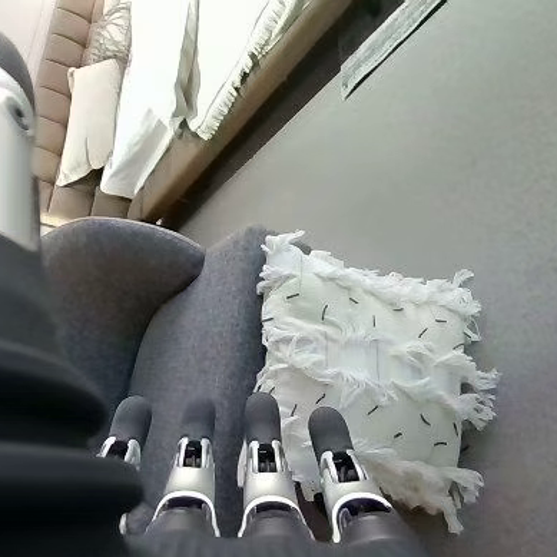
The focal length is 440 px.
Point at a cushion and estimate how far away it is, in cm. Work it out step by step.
Location: (368, 360)
Edge pixels: (266, 356), (494, 410)
Size in pixels = √((494 - 266)² + (410 - 356)²) = 234 px
Real size ≈ 38.4 cm
Distance = focal length × real size / size in pixels = 440 × 38.4 / 234 = 72.2 cm
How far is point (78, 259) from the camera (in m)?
1.076
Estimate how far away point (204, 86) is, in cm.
154.6
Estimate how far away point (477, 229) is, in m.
0.855
